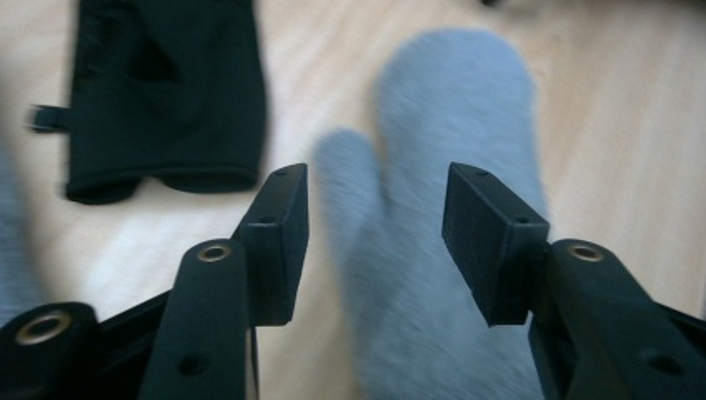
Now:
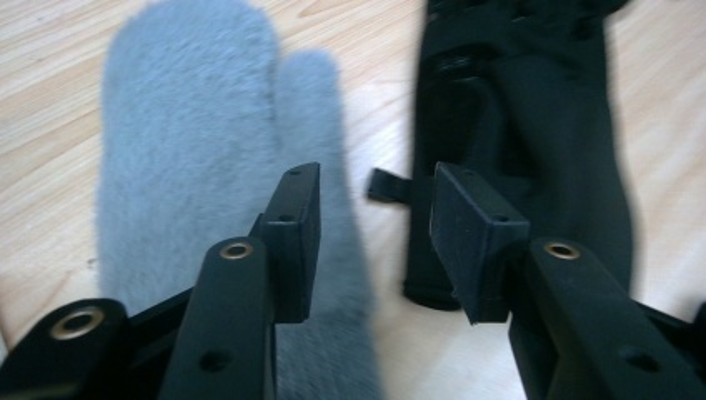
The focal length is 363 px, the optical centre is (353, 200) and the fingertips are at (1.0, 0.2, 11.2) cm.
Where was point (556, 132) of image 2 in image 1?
[191, 38]
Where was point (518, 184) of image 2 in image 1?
[158, 85]
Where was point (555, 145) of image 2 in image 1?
[190, 49]
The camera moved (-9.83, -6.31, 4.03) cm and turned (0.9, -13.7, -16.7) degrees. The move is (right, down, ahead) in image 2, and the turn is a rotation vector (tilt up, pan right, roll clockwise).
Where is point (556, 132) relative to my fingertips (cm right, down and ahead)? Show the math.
Same point in image 1: (191, 38)
Lens distortion: small
Corrected for the turn = (191, 38) rotated by (-0.9, 13.7, 16.7) degrees = (334, 29)
Disparity in x = 334 − 556 = -222 px
Pixels from centre = 334 − 353 = -19 px
Depth = (focal length × move right − pixels from centre × move ahead) / disparity = (363 × (-9.83) − (-19) × 4.03) / (-222) = (-3568.29 − (-76.57)) / (-222) = -3491.72 / (-222) = 15.7 cm
Right of the camera = (x − centre x) × depth / focal length = (556 − 353) × 15.7 / 363 = 8.8 cm
Down from the camera = (y − centre y) × depth / focal length = (132 − 200) × 15.7 / 363 = -2.9 cm
From the fingertips = (right, down, depth) − fingertips = (8.8, -2.9, 15.7) − (1.0, 0.2, 11.2) = (7.8, -3.1, 4.5) cm
Would closing now pinch that exact spot? no
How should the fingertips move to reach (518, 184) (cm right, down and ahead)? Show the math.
Same point in image 1: (158, 85)
Lens distortion: small
Corrected for the turn = (158, 85) rotated by (-0.9, 13.7, 16.7) degrees = (294, 65)
Disparity in x = 294 − 518 = -224 px
Pixels from centre = 294 − 353 = -59 px
Depth = (focal length × move right − pixels from centre × move ahead) / disparity = (363 × (-9.83) − (-59) × 4.03) / (-224) = (-3568.29 − (-237.77)) / (-224) = -3330.52 / (-224) = 14.9 cm
Right of the camera = (x − centre x) × depth / focal length = (518 − 353) × 14.9 / 363 = 6.8 cm
Down from the camera = (y − centre y) × depth / focal length = (184 − 200) × 14.9 / 363 = -0.7 cm
From the fingertips = (right, down, depth) − fingertips = (6.8, -0.7, 14.9) − (1.0, 0.2, 11.2) = (5.8, -0.9, 3.7) cm
Would closing now pinch that exact spot? no
